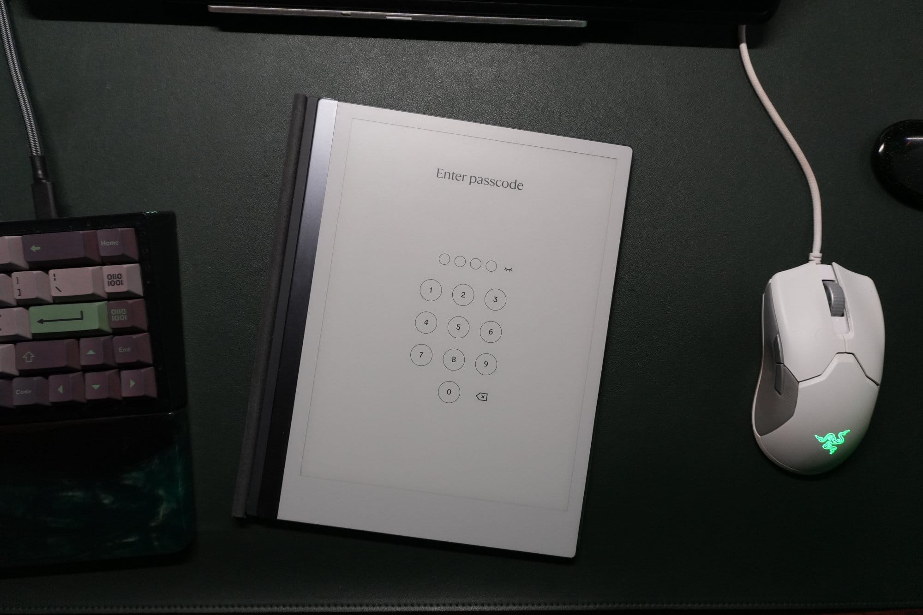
- Looking at this picture, how long is the green enter keycap seen at column 69, row 319 in centimeters? Round it. Digits only.
= 4
- Need to know how long the white computer mouse is before moving on. Answer in centimeters. Round it. Digits only.
= 12
- How long does the black folio cover measure from end to end in centimeters? Round it. Digits only.
= 25
- What's the depth of the green enter keycap seen at column 69, row 319 in this frame in centimeters? Round it. Digits only.
= 37
- Is the white computer mouse's width under 3.6 centimeters? Answer yes or no.
= no
- Quick one: depth of the black folio cover in centimeters? Round it. Digits only.
= 41
